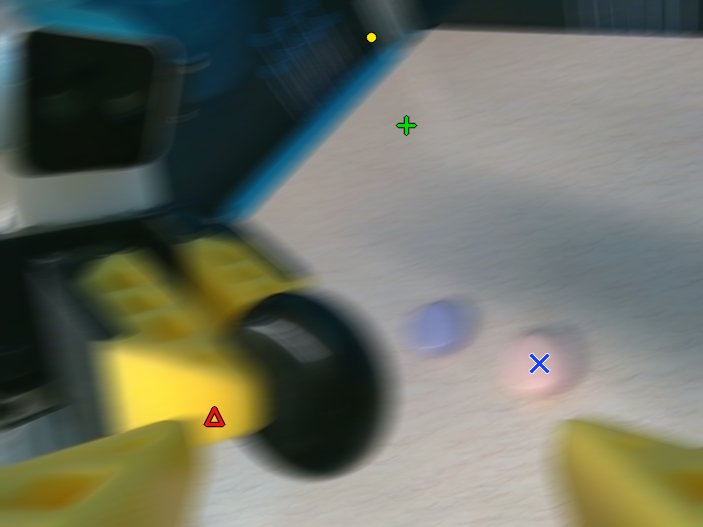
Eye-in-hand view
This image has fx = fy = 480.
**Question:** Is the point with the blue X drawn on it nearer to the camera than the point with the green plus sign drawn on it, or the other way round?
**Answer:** the point with the blue X drawn on it

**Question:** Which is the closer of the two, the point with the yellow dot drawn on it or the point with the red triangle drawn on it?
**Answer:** the point with the red triangle drawn on it

